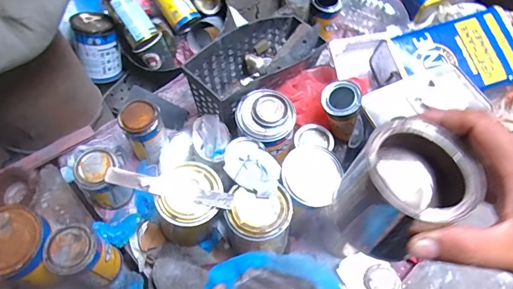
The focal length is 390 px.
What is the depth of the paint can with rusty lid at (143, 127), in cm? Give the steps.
Opposite edges: (126, 103), (158, 161)
Actual size ≈ 12.3 cm
Size in the image = sqrt((158 - 126)^2 + (161 - 103)^2) = 66 px
Depth = focal length * actual size / size in the image = 390 * 12.3 / 66 = 72.7 cm
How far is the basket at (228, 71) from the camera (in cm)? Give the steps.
Opposite edges: (197, 112), (300, 20)
Actual size ≈ 28.4 cm
Size in the image = sqrt((300 - 197)^2 + (112 - 20)^2) = 138 px
Depth = focal length * actual size / size in the image = 390 * 28.4 / 138 = 80.3 cm
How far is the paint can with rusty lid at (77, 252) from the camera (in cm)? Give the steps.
Opposite edges: (47, 241), (120, 271)
Actual size ≈ 12.4 cm
Size in the image = sqrt((120 - 47)^2 + (271 - 241)^2) = 79 px
Depth = focal length * actual size / size in the image = 390 * 12.4 / 79 = 61.2 cm
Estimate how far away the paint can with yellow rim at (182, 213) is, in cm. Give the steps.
Opposite edges: (189, 161), (189, 246)
Actual size ≈ 14.3 cm
Size in the image = 246 - 161 = 85 px
Depth = focal length * actual size / size in the image = 390 * 14.3 / 85 = 65.6 cm
